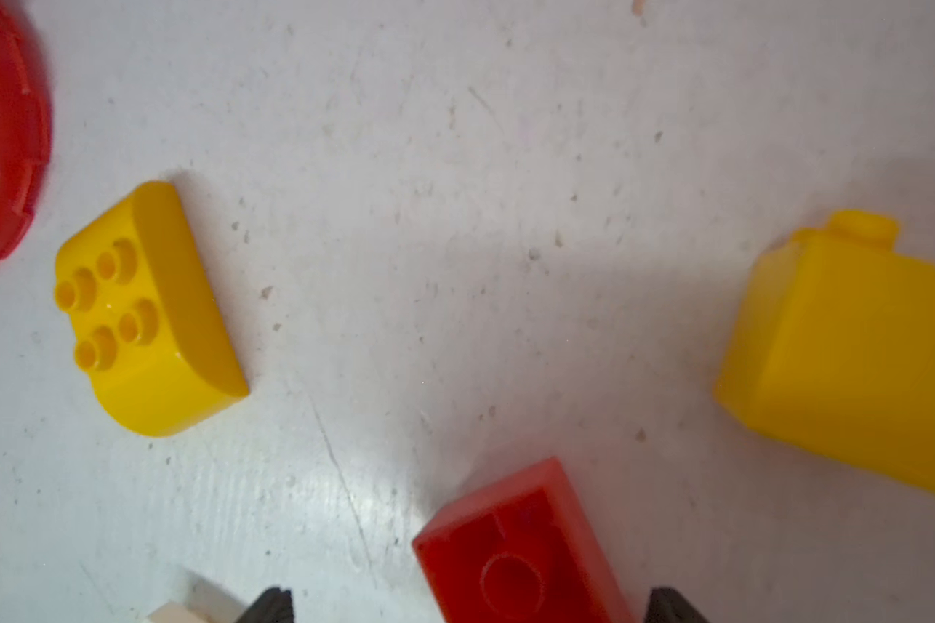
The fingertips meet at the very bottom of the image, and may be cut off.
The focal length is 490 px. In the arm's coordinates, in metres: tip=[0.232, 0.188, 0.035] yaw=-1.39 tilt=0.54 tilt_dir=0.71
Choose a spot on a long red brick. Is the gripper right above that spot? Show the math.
Long red brick: pixel (540, 621)
Where the gripper would land: (477, 602)
Gap right in the image ~ 0.013 m
Gap up in the image ~ -0.002 m
Image right, in the arm's axes = (cos(yaw), sin(yaw)) = (cos(-1.39), sin(-1.39)) = (0.180, -0.984)
Image up, in the arm's axes = (-sin(yaw), cos(yaw)) = (0.984, 0.180)
Move = gap right * image right + gap up * image up = 0.013 * (0.180, -0.984) + (-0.002) * (0.984, 0.180) = (0.000, -0.013) m
Target = tip + move = (0.232, 0.188) + (0.000, -0.013) = (0.232, 0.175) m
Distance to move = sqrt(0.000**2 + (-0.013)**2) = 0.013 m
Lined up (within 0.02 m)? 0.013 < 0.02, so yes
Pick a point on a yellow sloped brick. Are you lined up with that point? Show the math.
Yellow sloped brick: pixel (864, 363)
Where the gripper would land: (477, 602)
Gap right in the image ~ 0.063 m
Gap up in the image ~ 0.048 m
Image right, in the arm's axes = (cos(yaw), sin(yaw)) = (cos(-1.39), sin(-1.39)) = (0.180, -0.984)
Image up, in the arm's axes = (-sin(yaw), cos(yaw)) = (0.984, 0.180)
Move = gap right * image right + gap up * image up = 0.063 * (0.180, -0.984) + 0.048 * (0.984, 0.180) = (0.059, -0.053) m
Target = tip + move = (0.232, 0.188) + (0.059, -0.053) = (0.291, 0.135) m
Distance to move = sqrt(0.059**2 + (-0.053)**2) = 0.079 m
Lined up (within 0.02 m)? 0.079 >= 0.02, so no
